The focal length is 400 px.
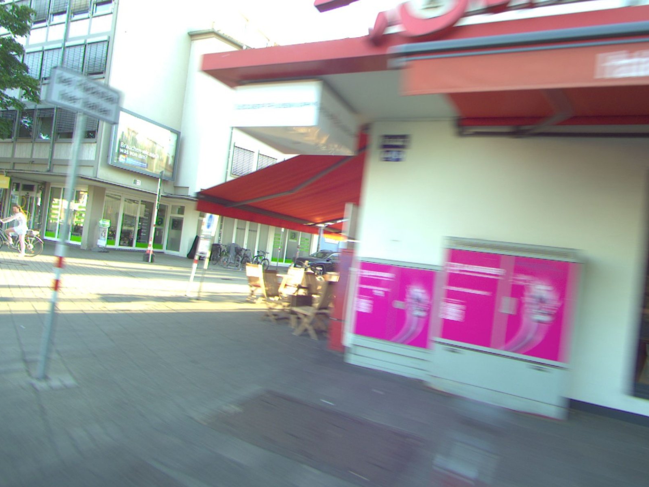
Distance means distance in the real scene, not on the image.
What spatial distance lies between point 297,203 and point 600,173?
588cm

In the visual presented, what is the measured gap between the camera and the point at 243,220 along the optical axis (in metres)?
8.71

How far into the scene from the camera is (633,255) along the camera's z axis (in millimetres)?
4176

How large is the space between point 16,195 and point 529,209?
88.6 feet

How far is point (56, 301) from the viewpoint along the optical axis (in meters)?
7.44

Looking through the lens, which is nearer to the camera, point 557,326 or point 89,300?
point 557,326

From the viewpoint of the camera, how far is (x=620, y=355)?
13.7 feet

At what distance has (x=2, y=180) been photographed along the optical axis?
20850 millimetres

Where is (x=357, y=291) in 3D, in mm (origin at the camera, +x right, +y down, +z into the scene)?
(441, 605, 5221)

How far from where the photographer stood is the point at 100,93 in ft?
12.6

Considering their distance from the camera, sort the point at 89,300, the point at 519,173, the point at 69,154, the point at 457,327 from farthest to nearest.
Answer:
the point at 69,154 → the point at 89,300 → the point at 519,173 → the point at 457,327

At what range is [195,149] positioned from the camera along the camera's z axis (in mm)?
23529

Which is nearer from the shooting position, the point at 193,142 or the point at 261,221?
the point at 261,221

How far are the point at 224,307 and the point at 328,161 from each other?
411 centimetres

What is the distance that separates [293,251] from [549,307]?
2416 centimetres

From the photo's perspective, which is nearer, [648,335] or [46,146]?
[648,335]

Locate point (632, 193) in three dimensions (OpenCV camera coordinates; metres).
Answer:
(3.41, -0.53, 4.23)

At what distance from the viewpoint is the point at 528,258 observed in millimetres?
4196

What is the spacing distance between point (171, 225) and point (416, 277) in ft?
72.3

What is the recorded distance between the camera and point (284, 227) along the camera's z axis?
1017cm

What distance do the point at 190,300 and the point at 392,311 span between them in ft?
19.8

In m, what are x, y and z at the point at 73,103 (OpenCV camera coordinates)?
(-2.18, -1.17, 3.67)

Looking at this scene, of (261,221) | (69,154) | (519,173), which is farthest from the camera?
(69,154)
